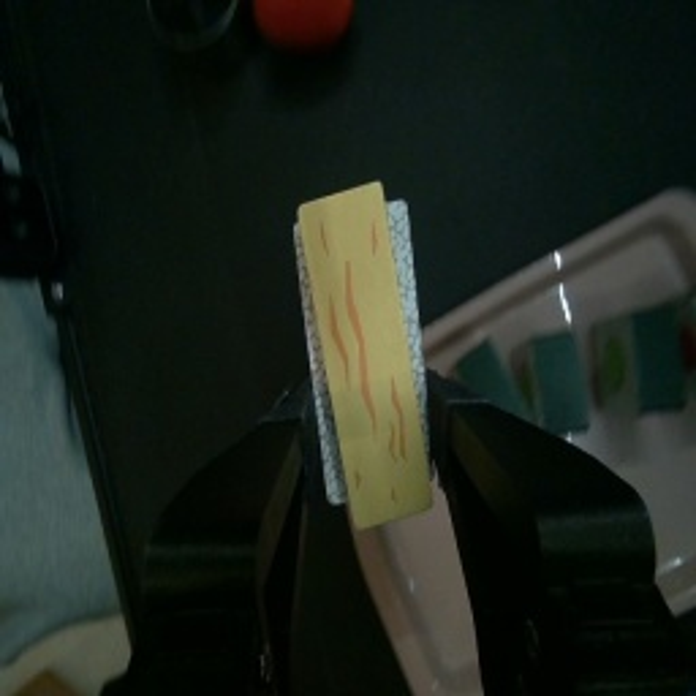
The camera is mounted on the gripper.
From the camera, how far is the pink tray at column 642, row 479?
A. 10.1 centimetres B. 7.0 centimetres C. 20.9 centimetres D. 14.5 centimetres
C
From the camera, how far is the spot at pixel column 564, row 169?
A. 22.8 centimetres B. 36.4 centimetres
A
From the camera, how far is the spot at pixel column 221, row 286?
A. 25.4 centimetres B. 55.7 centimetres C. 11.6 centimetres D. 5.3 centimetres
A
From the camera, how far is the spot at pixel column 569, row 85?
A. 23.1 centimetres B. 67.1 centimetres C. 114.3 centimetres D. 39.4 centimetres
A
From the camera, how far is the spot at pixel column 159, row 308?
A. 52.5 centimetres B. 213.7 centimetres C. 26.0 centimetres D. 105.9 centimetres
C
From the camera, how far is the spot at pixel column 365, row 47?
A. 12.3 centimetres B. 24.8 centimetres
B
